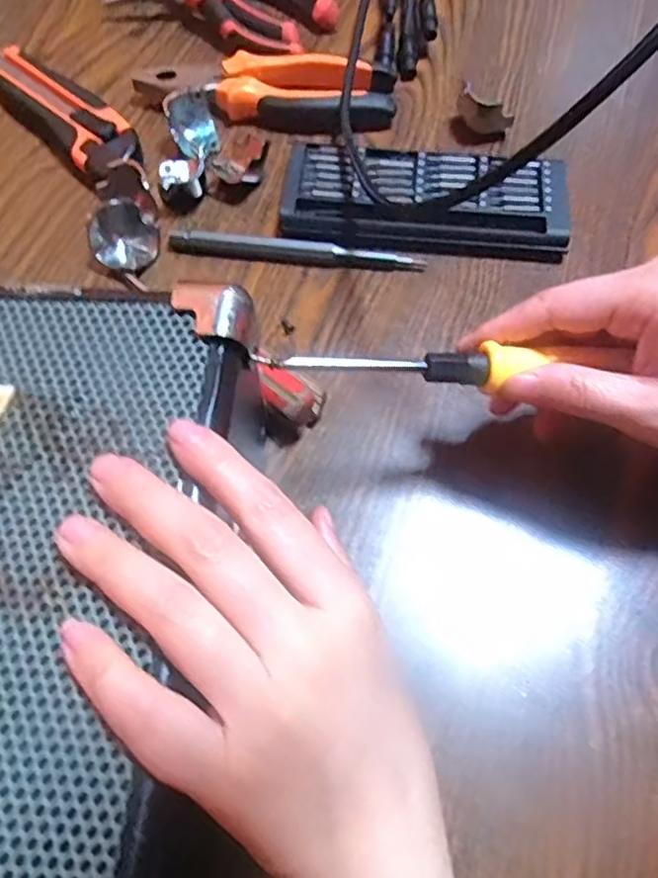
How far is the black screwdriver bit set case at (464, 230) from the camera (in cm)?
36.4
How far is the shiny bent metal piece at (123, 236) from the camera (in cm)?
34.7
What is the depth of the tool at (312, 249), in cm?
35.2
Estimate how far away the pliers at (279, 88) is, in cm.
40.5
